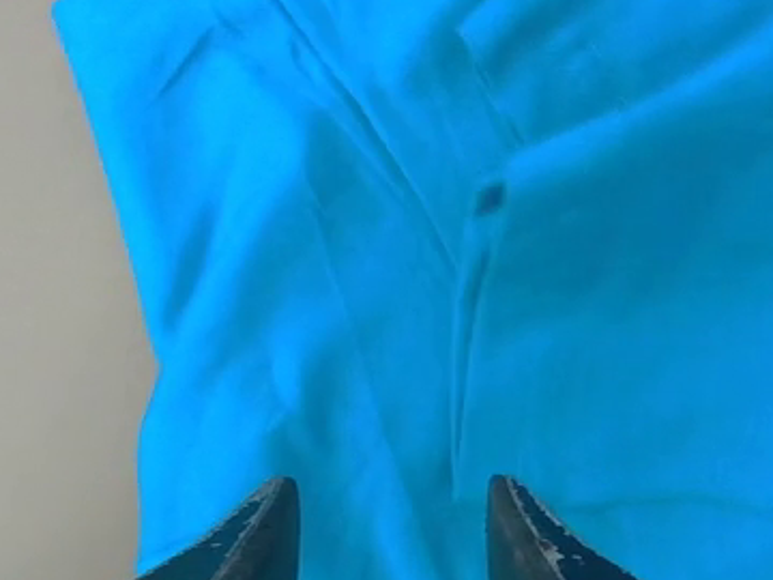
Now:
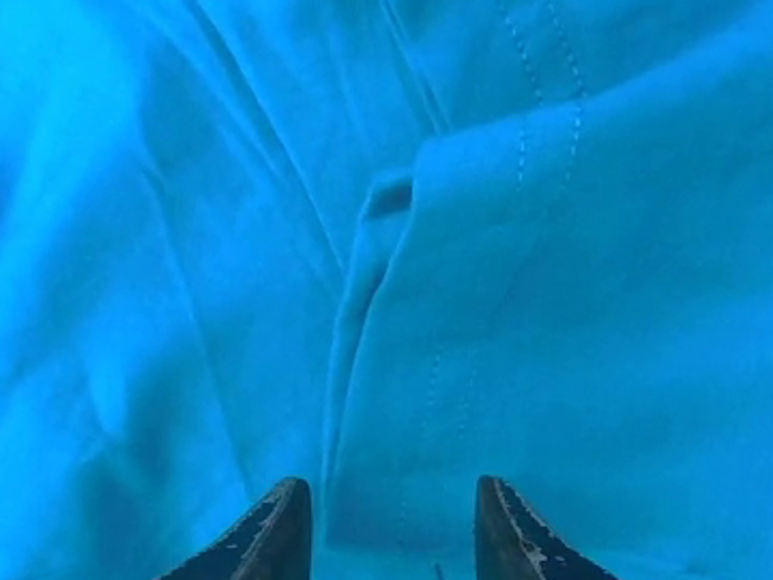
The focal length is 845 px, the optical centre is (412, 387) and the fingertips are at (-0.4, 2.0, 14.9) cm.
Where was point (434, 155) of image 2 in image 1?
[519, 163]
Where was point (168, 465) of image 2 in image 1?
[332, 433]
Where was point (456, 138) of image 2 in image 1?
[533, 150]
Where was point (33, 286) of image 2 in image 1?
[228, 300]
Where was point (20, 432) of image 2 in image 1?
[222, 409]
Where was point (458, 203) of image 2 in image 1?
[539, 196]
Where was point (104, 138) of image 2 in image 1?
[277, 185]
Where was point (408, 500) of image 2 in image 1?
[521, 451]
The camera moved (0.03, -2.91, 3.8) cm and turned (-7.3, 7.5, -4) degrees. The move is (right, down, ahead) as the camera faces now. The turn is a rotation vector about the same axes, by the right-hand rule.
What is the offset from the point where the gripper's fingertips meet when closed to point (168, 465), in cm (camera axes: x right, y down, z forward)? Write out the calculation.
Same point in image 1: (332, 433)
Lens distortion: small
With the camera's turn undone = (332, 433) rotated by (7.3, -7.5, 4) degrees = (219, 315)
Parallax in y = 315 - 465 = -150 px
Pixels from centre = 315 - 387 = -72 px
Depth = (focal length × move down - pixels from centre × move ahead) / parallax = (845 × (-2.91) - (-72) × 3.8) / (-150) = (-2458.95 - (-273.6)) / (-150) = -2185.35 / (-150) = 14.6 cm
Right of the camera = (x - centre x) × depth / focal length = (168 - 412) × 14.6 / 845 = -4.2 cm
Down from the camera = (y - centre y) × depth / focal length = (465 - 387) × 14.6 / 845 = 1.3 cm
Offset = (right, down, depth) - fingertips = (-4.2, 1.3, 14.6) - (-0.4, 2.0, 14.9) = (-3.8, -0.7, -0.3) cm
Between the fingers? maybe
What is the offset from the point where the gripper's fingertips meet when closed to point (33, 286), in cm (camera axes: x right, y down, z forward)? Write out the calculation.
Same point in image 1: (228, 300)
Lens distortion: small
With the camera's turn undone = (228, 300) rotated by (7.3, -7.5, 4) degrees = (113, 166)
Parallax in y = 166 - 286 = -120 px
Pixels from centre = 166 - 387 = -221 px
Depth = (focal length × move down - pixels from centre × move ahead) / parallax = (845 × (-2.91) - (-221) × 3.8) / (-120) = (-2458.95 - (-839.8)) / (-120) = -1619.15 / (-120) = 13.5 cm
Right of the camera = (x - centre x) × depth / focal length = (33 - 412) × 13.5 / 845 = -6.1 cm
Down from the camera = (y - centre y) × depth / focal length = (286 - 387) × 13.5 / 845 = -1.6 cm
Offset = (right, down, depth) - fingertips = (-6.1, -1.6, 13.5) - (-0.4, 2.0, 14.9) = (-5.7, -3.6, -1.4) cm
Between the fingers? no
